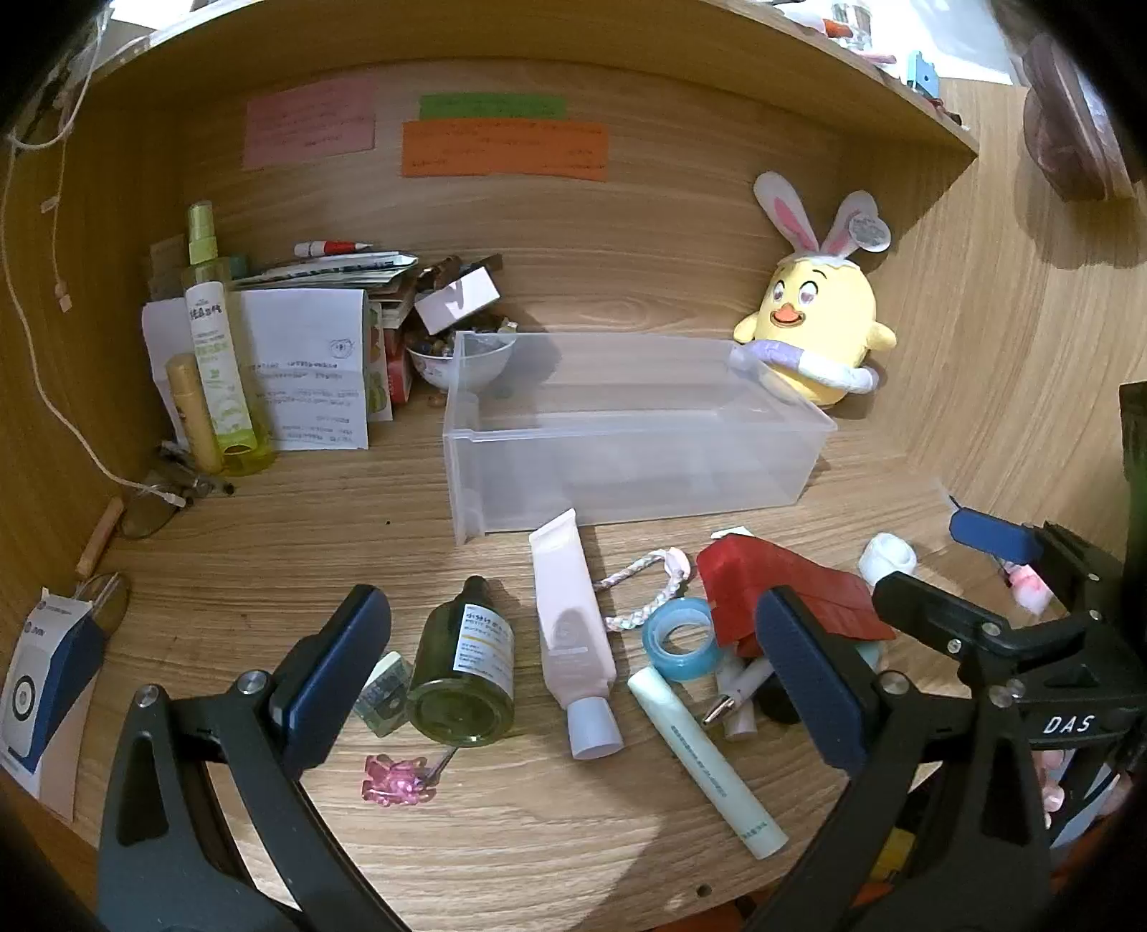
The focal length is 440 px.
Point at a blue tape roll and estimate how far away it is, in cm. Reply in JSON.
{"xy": [682, 638], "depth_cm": 20.5}
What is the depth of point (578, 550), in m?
0.238
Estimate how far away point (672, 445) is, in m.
0.249
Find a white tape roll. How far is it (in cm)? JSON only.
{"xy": [890, 555], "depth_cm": 23.3}
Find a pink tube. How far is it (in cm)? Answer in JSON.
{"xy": [570, 631], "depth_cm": 20.1}
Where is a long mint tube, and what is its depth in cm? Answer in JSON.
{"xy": [707, 761], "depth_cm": 14.5}
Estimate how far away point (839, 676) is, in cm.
6.6
